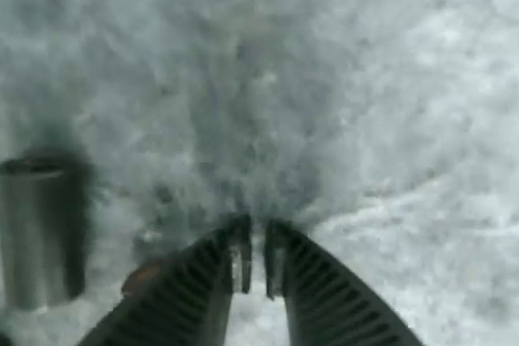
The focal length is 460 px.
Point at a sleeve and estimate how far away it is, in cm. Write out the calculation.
Position in the image: (39, 229)
Edges: (39, 152), (44, 307)
Apparent size = √((44 − 39)² + (307 − 152)²) = 155 px
Actual size ≈ 3.8 cm
Distance from the camera = focal length × actual size / apparent size = 460 × 3.8 / 155 = 11.3 cm
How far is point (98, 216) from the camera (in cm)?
12.1
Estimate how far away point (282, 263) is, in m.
0.11
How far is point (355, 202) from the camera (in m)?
0.12
